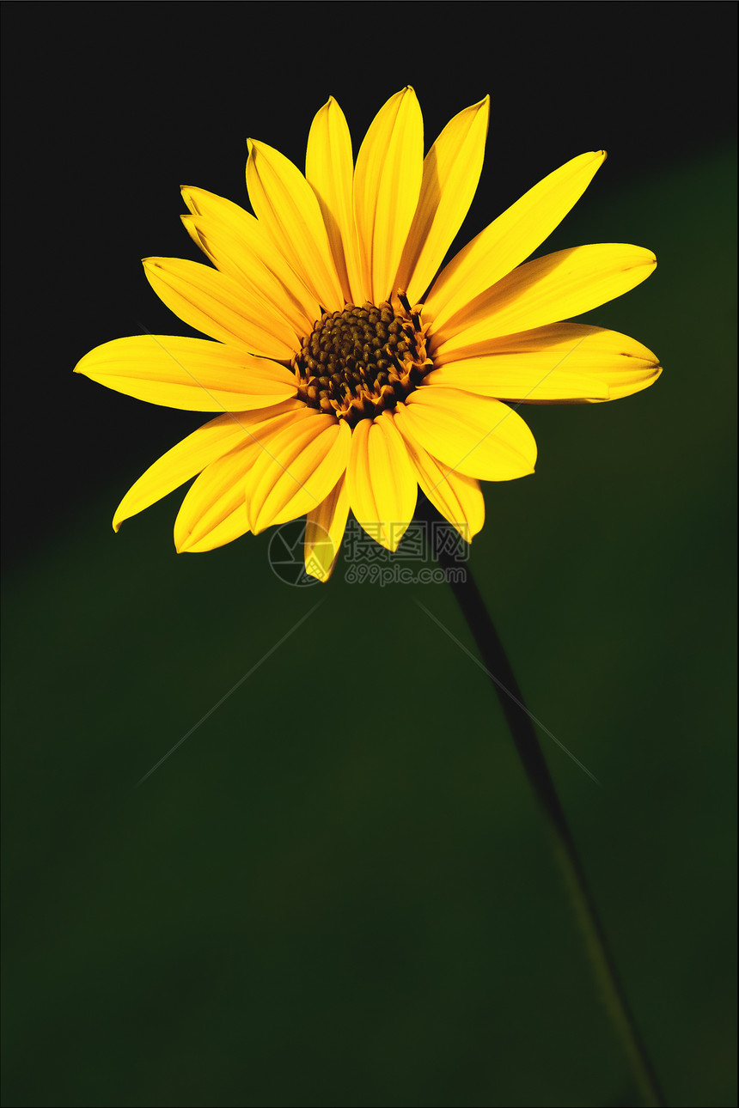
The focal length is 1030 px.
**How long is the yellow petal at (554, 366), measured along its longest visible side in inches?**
1.0 inches

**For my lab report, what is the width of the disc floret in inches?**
0.7 inches

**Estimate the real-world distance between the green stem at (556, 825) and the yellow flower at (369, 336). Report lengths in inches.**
2.6 inches

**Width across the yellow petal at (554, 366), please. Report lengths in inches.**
0.3 inches

